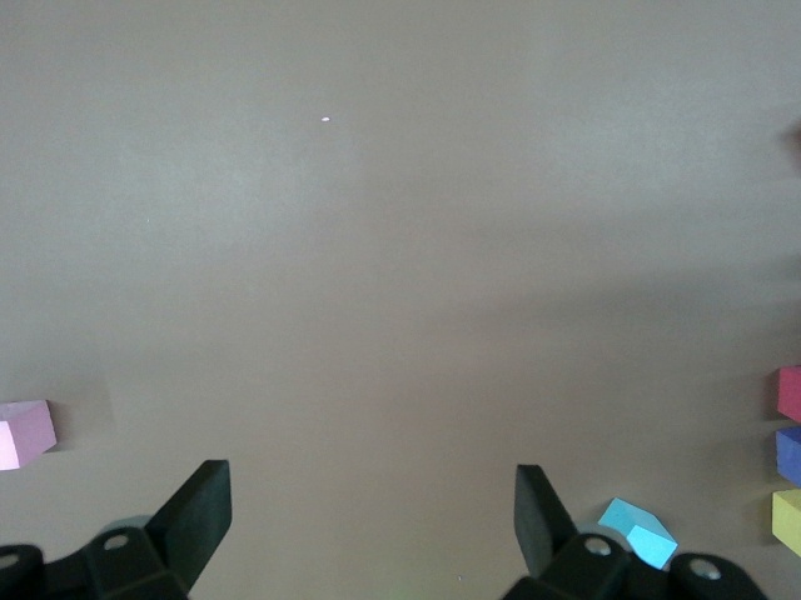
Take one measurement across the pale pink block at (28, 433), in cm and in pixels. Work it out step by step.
True span ≈ 7.0 cm
Opposite edges: (28, 401), (28, 461)
Span in pixels = 461 - 401 = 60 px
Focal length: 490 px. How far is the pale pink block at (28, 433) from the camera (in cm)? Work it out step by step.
Depth = focal length × true span / span in pixels = 490 × 7.0 / 60 = 57.2 cm
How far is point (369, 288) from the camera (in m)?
0.574
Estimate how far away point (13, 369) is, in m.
0.589
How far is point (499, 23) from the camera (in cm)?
51.6
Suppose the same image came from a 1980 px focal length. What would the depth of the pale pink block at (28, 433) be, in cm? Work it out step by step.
Depth = focal length × true span / span in pixels = 1980 × 7.0 / 60 = 231.0 cm
